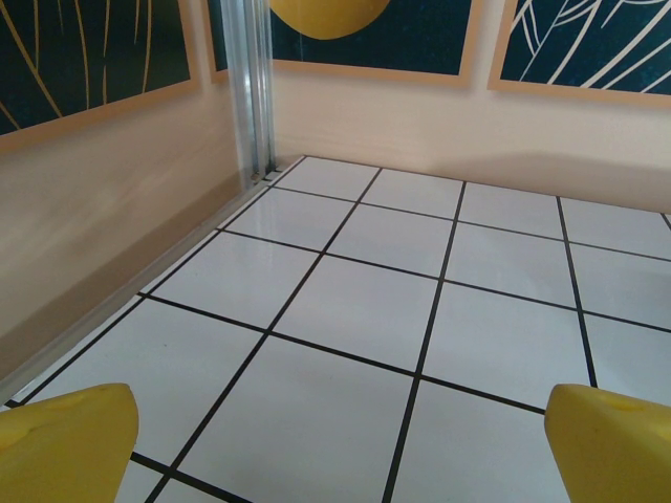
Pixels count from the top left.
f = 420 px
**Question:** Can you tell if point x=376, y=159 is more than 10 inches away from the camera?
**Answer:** yes

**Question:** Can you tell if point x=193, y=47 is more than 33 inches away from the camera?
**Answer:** no

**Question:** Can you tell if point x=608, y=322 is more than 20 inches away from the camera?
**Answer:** no

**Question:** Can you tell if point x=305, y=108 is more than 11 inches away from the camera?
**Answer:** yes

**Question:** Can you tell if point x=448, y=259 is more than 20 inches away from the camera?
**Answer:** no

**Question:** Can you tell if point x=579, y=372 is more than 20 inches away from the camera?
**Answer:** no

